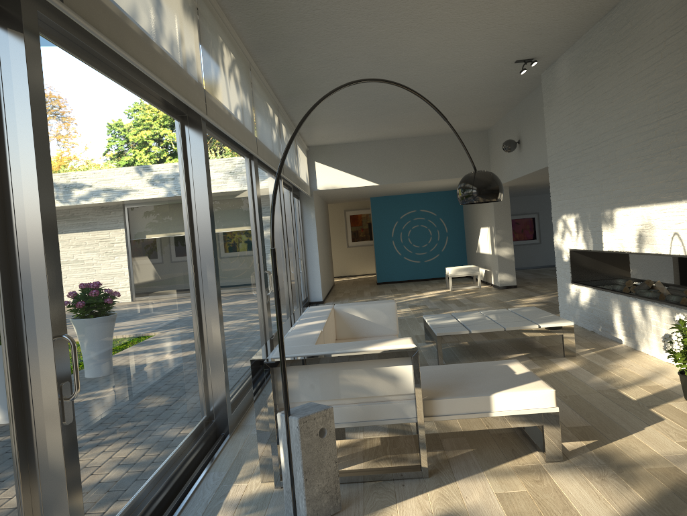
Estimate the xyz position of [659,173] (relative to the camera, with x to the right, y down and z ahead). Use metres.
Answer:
(2.50, -0.61, 4.71)

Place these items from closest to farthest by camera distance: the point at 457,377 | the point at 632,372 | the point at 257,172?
the point at 457,377, the point at 632,372, the point at 257,172

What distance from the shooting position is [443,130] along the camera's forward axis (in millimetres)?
10973

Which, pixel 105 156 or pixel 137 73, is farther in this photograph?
pixel 137 73

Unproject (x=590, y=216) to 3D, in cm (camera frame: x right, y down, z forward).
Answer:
(257, -35, 621)

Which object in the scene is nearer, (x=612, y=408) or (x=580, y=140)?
(x=612, y=408)

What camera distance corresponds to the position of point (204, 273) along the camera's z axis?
153 inches

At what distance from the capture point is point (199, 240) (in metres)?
3.87

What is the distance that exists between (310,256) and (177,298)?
807 cm

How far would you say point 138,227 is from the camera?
9.74ft

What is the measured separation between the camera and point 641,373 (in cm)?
457

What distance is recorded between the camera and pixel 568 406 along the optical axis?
390 cm

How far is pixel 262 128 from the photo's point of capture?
20.4 ft

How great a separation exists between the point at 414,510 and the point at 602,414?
1689mm

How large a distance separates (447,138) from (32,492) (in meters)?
10.3

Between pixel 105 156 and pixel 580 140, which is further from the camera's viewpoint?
pixel 580 140

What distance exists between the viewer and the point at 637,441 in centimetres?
320

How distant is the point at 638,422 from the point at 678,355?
570mm

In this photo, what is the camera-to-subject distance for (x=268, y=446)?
306 cm

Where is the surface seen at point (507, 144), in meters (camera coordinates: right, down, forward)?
(2.52, -1.63, 9.14)

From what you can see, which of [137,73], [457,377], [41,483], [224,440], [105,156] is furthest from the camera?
[224,440]

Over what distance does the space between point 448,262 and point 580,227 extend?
841 cm

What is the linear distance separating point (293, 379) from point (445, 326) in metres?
2.92
